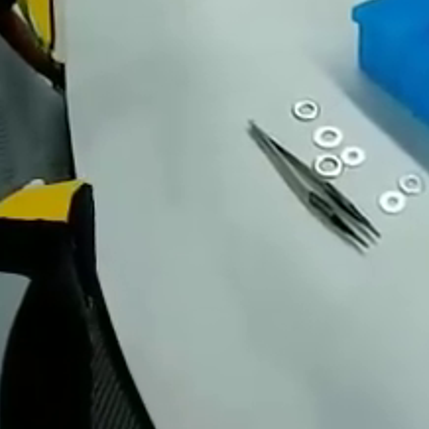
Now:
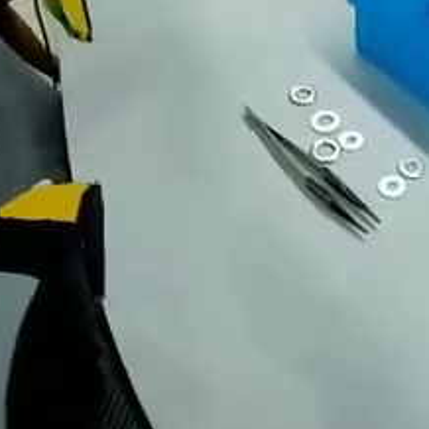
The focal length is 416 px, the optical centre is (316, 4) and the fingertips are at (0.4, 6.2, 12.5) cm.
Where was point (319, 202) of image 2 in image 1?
[321, 216]
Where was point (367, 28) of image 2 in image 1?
[369, 46]
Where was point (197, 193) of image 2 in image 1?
[200, 205]
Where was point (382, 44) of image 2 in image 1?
[384, 61]
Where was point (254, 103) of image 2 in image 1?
[259, 117]
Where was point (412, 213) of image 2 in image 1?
[411, 228]
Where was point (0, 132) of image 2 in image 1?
[4, 133]
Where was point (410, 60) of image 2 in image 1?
[411, 78]
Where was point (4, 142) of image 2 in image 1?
[8, 143]
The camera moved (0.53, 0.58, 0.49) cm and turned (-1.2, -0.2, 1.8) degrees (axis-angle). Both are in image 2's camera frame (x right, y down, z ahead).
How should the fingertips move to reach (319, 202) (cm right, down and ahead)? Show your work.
In image 1: (321, 216)
Lens distortion: large, but it mostly cancels out here
With the camera's turn undone = (321, 216) rotated by (1.2, 0.2, -1.8) degrees = (329, 205)
Disparity in x = 329 − 319 = 10 px
Pixels from centre = 329 − 316 = 13 px
Depth = (focal length × move right − pixels from centre × move ahead) ÷ disparity = (416 × 0.53 − 13 × 0.49) ÷ 10 = (220.48 − 6.37) ÷ 10 = 214.11 ÷ 10 = 21.4 cm
Right of the camera ≈ 0.1 cm
Down from the camera ≈ 11.1 cm
Offset = (right, down, depth) − fingertips = (0.1, 11.1, 21.4) − (0.4, 6.2, 12.5) = (-0.3, 4.9, 8.9) cm
If I closed now, would that point be between the fingertips? no
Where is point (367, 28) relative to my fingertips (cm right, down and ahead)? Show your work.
In image 1: (369, 46)
Lens distortion: small
With the camera's turn undone = (369, 46) rotated by (1.2, 0.2, -1.8) degrees = (372, 36)
Disparity in y = 36 − 28 = 8 px, too small to triangulate
Depth by eye ≈ 30.7 cm
Right of the camera = (x − centre x) × depth ÷ focal length = (367 − 316) × 30.7 ÷ 416 = 3.8 cm
Down from the camera = (y − centre y) × depth ÷ focal length = (28 − 4) × 30.7 ÷ 416 = 1.8 cm
Offset = (right, down, depth) − fingertips = (3.8, 1.8, 30.7) − (0.4, 6.2, 12.5) = (3.4, -4.4, 18.2) cm
If I closed now, would that point be between the fingertips? no
